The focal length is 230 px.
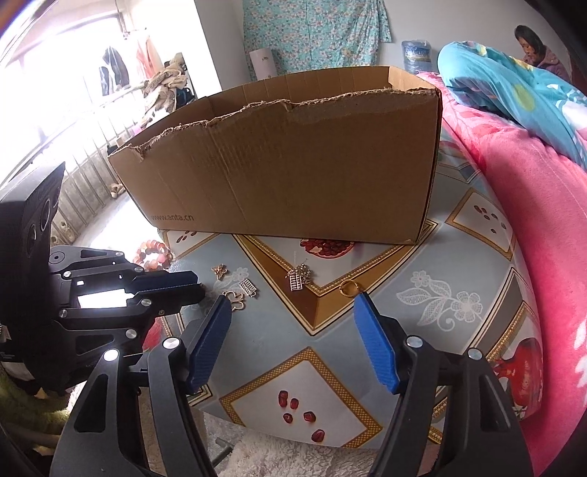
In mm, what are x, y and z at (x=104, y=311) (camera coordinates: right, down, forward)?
(-110, 40, 95)

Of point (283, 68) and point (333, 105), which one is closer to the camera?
point (333, 105)

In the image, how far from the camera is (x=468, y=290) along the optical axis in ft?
0.370

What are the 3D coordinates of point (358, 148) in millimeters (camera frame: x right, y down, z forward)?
(38, -53, 114)

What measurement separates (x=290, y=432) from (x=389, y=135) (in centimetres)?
16.9

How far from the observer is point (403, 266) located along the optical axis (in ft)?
0.484

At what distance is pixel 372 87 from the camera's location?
240mm

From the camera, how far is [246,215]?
0.607 feet

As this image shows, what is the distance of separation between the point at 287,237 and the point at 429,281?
120mm

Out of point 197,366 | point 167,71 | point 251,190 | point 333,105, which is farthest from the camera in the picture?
point 167,71

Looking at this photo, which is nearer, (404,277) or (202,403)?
(202,403)

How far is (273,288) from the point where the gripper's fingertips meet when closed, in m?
0.035

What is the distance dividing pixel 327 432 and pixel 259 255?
14.2 cm

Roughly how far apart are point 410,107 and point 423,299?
0.115m

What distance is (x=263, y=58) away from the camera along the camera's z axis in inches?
58.65

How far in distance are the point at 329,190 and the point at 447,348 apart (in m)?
0.124

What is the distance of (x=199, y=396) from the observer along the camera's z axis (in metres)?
0.114

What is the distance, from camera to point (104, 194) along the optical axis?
6.010 ft

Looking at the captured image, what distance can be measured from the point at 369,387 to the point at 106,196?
2793 millimetres

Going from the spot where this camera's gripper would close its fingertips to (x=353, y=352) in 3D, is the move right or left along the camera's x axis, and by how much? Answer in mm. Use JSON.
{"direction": "right", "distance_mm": 36}

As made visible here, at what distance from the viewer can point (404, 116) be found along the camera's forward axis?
9.1 centimetres

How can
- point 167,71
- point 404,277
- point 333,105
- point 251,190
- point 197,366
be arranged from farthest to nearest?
point 167,71 → point 251,190 → point 404,277 → point 333,105 → point 197,366

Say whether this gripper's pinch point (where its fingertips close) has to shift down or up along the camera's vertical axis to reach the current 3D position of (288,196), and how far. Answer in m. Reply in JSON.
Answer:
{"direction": "up", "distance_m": 0.069}

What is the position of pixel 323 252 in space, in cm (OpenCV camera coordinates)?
(2.6, 0.7, 17.5)

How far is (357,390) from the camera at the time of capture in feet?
0.331

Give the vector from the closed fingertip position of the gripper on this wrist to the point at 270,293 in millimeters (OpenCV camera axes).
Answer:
(-15, -1, 30)

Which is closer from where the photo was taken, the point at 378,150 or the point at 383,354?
the point at 383,354
